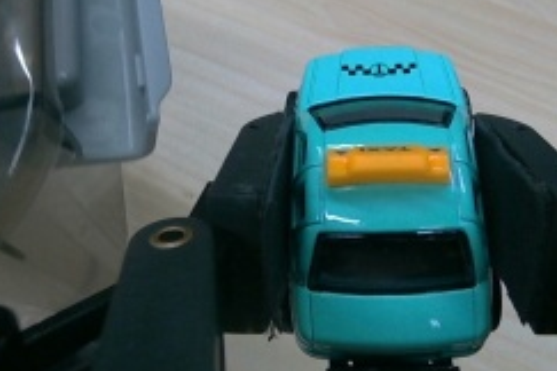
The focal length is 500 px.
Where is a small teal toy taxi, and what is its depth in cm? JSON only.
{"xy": [383, 198], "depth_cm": 7.6}
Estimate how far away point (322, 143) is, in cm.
8.2
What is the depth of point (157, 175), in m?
0.225
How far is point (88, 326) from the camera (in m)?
0.062
